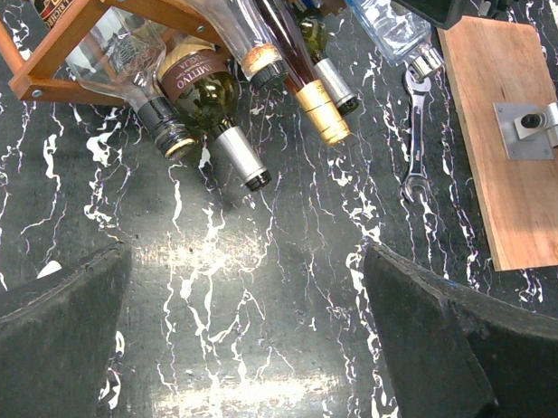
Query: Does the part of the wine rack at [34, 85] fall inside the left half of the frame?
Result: Yes.
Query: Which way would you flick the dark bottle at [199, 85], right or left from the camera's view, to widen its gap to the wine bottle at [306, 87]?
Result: Left.
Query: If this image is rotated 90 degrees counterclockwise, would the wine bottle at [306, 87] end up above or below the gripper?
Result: Above.
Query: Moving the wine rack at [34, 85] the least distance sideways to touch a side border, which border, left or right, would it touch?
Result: Left.
